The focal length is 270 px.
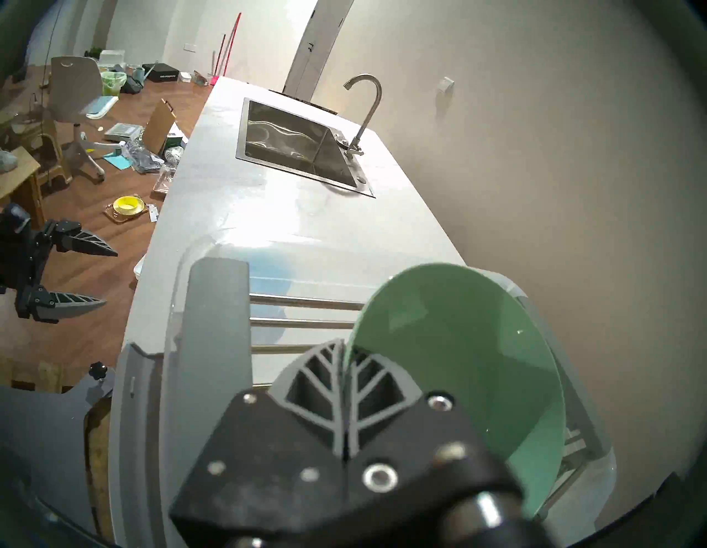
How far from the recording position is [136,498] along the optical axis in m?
0.093

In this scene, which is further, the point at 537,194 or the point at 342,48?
the point at 342,48

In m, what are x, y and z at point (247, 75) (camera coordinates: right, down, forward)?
(-1.420, -2.736, 3.398)

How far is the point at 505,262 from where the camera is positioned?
97.1 cm

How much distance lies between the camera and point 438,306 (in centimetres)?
17.1

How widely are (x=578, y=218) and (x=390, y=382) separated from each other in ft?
3.250

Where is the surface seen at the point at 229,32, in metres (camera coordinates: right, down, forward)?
(-1.585, -3.157, 2.956)

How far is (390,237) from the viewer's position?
2.497 feet

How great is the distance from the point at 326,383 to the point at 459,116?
141.1 cm

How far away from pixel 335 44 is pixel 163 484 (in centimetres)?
337.8

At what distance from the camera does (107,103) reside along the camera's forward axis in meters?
1.535

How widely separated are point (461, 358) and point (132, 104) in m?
3.413

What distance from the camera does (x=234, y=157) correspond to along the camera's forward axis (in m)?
0.680

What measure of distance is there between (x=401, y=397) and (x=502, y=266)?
1060 millimetres

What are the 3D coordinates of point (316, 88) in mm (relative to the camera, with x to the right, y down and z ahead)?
(-365, -2038, 2819)

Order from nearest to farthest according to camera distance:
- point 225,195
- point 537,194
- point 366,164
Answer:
point 225,195 → point 537,194 → point 366,164

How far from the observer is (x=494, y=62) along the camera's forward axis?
0.985m

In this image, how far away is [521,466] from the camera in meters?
0.131

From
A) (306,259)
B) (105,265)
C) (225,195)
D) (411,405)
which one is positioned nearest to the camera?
(411,405)

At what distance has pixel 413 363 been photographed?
0.564 ft

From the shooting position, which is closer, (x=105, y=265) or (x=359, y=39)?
(x=105, y=265)

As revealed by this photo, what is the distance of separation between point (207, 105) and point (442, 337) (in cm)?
102.9

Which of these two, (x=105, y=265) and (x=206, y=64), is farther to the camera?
(x=206, y=64)
